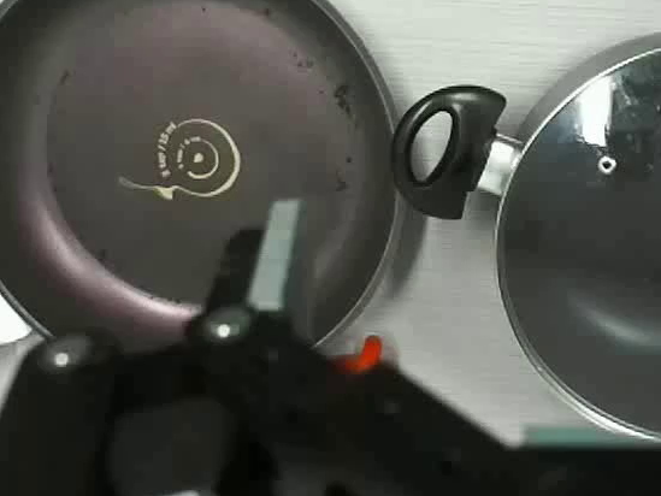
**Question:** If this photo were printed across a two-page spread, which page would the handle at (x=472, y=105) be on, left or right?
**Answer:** right

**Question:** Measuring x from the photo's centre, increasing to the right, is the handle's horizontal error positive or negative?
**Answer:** positive

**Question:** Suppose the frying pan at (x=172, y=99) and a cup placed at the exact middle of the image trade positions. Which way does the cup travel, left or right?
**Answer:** left

